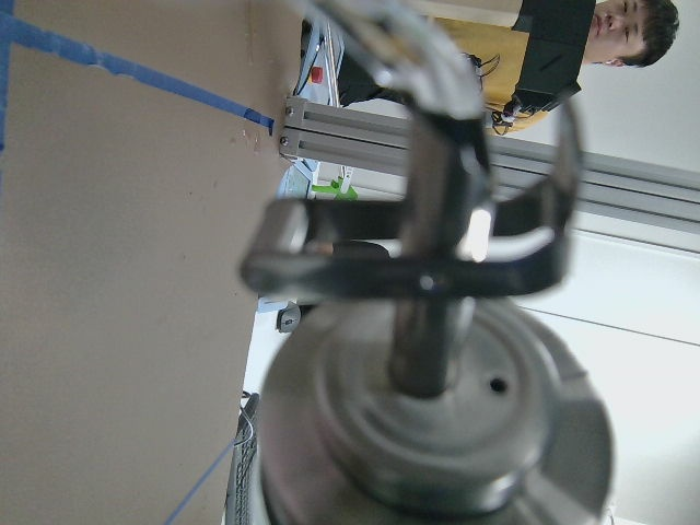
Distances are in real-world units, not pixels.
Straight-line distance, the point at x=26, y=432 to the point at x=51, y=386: 1.0 inches.
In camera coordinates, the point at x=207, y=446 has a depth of 22.3 inches.
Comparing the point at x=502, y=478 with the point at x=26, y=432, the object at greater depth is the point at x=26, y=432.
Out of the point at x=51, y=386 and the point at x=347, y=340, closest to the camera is the point at x=347, y=340.
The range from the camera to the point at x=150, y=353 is 15.2 inches.
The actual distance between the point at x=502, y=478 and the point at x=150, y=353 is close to 12.9 inches.
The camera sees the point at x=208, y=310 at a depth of 19.0 inches.
